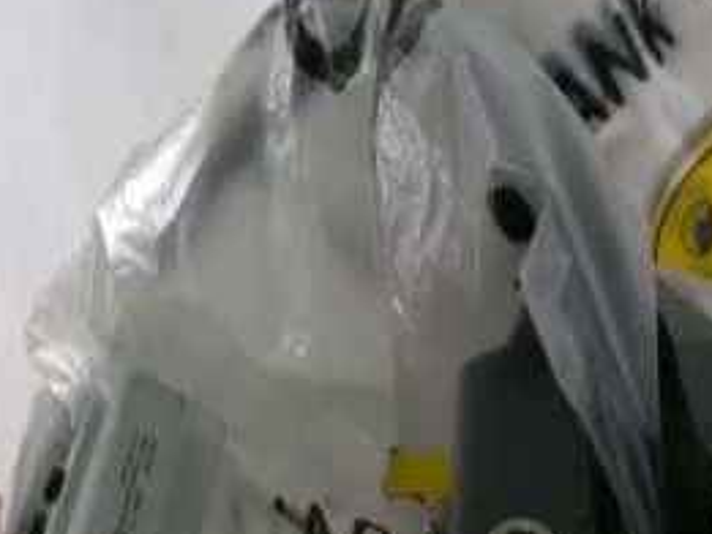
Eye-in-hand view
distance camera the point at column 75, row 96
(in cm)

70.8 cm.

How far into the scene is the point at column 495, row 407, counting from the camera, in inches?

4.3 in.

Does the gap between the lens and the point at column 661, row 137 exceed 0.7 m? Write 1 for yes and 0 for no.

0

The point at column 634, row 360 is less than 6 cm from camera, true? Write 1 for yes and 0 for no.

0

